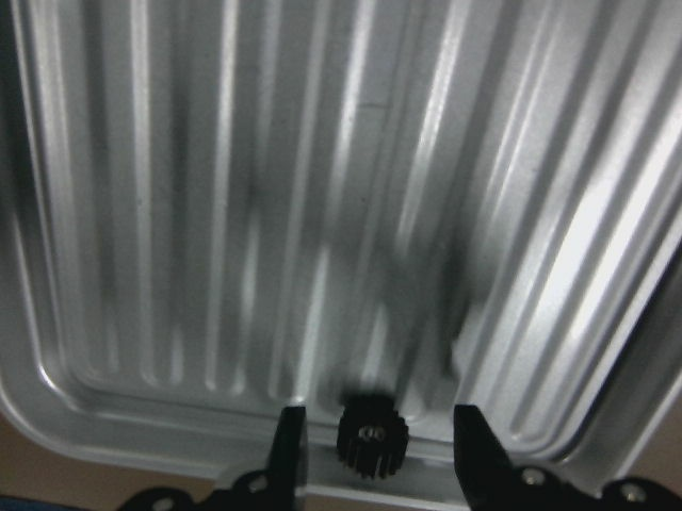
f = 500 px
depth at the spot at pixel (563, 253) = 14cm.
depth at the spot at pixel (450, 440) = 17cm.
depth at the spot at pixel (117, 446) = 16cm.
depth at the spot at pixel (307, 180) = 13cm.
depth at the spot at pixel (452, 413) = 16cm.
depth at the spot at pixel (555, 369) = 15cm.
